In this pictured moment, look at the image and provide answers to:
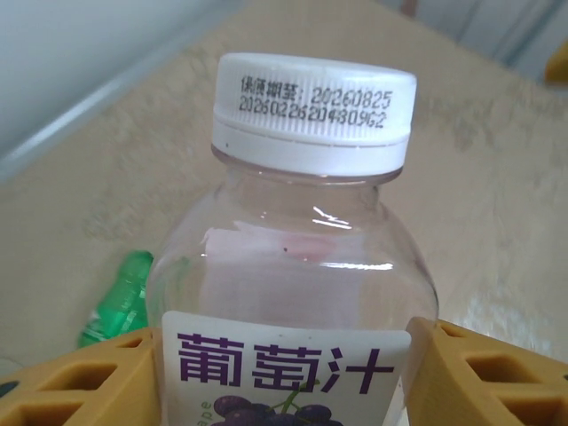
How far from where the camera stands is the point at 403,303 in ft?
0.236

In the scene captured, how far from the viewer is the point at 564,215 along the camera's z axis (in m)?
0.482

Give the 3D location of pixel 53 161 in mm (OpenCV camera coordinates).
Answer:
(-320, -70, 483)

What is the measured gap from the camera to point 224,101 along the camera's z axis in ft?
0.228

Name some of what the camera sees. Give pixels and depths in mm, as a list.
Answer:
- white-capped grape juice bottle [302, 240]: 72 mm

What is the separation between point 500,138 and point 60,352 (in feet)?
2.187

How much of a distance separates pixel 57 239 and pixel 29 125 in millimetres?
242

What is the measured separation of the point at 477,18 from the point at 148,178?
65.6 cm

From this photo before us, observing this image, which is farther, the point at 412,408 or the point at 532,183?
the point at 532,183

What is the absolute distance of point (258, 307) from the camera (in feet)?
0.227

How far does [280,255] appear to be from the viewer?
0.070 metres

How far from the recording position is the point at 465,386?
0.208ft

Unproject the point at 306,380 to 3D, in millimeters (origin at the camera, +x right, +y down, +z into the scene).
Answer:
(6, 37, 75)

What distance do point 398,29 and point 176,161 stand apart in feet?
1.556

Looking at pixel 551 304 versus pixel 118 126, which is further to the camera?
pixel 118 126

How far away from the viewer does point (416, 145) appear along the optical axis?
523mm

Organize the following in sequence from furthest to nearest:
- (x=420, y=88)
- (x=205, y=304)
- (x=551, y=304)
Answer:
(x=420, y=88), (x=551, y=304), (x=205, y=304)

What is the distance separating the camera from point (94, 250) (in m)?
0.430
